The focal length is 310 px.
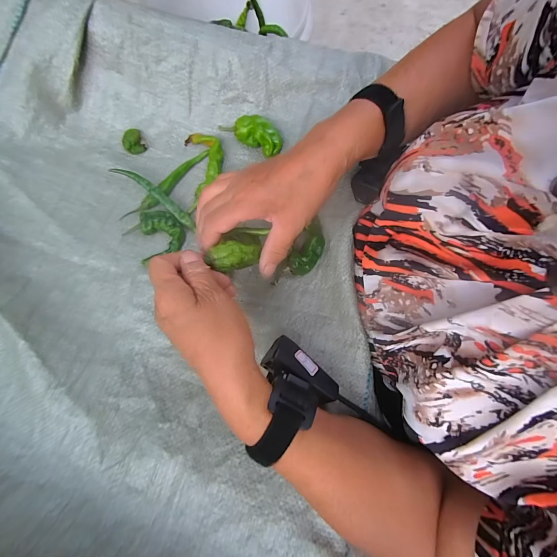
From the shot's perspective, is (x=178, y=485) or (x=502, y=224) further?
(x=178, y=485)

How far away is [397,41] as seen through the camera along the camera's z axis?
104.3 cm

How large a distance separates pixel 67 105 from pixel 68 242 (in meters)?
0.172

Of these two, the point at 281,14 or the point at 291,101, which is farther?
the point at 281,14

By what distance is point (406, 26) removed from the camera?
1.062 meters

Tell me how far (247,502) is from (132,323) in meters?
0.211

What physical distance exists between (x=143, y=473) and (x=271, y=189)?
0.280m

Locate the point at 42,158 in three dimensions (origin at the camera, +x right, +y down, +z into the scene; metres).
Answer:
(-0.287, -0.146, 0.376)

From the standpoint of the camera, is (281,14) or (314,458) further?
(281,14)

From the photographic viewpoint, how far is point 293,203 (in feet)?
0.855

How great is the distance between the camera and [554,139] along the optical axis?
157mm

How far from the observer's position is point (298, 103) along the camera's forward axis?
0.401 meters

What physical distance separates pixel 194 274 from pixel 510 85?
29.5cm

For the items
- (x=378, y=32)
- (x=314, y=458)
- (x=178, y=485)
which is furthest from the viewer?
(x=378, y=32)

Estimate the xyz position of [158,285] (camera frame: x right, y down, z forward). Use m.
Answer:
(-0.091, 0.006, 0.233)

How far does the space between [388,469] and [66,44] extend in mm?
523

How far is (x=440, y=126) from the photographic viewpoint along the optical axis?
0.234 metres

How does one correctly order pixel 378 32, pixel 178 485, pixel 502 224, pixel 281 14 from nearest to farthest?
pixel 502 224 → pixel 178 485 → pixel 281 14 → pixel 378 32

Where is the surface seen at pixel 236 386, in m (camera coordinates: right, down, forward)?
(-0.029, 0.073, 0.209)

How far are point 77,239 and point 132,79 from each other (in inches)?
8.13

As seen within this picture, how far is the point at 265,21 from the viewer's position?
0.561 metres

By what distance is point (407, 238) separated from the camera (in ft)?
0.830

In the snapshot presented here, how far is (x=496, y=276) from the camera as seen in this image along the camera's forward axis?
17.6cm
